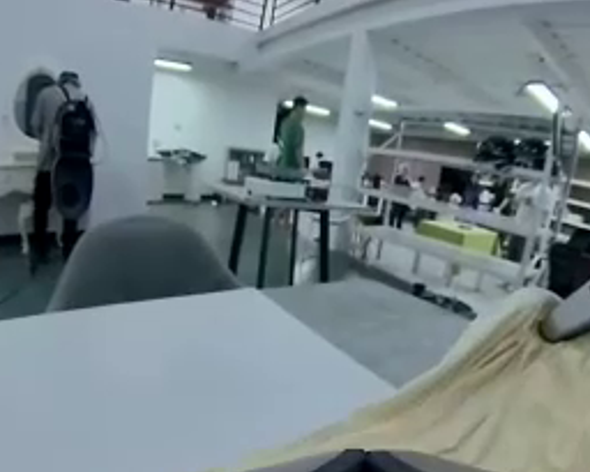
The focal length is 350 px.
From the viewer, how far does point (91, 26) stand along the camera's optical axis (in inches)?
117.13

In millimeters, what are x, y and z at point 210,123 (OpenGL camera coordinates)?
(-1493, 1983, -6120)

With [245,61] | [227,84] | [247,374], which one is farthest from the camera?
[227,84]

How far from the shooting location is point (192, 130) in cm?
600.5

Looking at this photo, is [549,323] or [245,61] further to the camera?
[245,61]

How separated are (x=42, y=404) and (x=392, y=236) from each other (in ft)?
11.47

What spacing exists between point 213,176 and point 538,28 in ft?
17.49

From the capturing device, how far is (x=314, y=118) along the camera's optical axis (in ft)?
20.98

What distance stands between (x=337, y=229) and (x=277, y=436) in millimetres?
3593

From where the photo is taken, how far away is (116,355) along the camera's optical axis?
346 mm

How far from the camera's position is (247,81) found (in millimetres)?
6238

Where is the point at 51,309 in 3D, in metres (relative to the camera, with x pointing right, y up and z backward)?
(-0.439, -0.119, -0.571)

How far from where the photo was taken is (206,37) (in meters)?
4.95

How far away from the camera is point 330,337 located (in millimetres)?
427

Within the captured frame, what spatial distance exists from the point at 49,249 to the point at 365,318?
11.010 ft

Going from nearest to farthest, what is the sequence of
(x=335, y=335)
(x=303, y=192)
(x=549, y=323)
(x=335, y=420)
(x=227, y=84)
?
(x=549, y=323), (x=335, y=420), (x=335, y=335), (x=303, y=192), (x=227, y=84)

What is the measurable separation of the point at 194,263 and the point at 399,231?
3.23 m

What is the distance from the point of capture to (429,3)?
265.5 cm

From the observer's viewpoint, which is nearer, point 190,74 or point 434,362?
point 434,362

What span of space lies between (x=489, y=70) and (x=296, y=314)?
486.2 cm

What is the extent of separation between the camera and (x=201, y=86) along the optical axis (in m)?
5.87

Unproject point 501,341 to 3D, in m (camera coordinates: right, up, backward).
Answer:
(0.165, -0.084, -0.240)
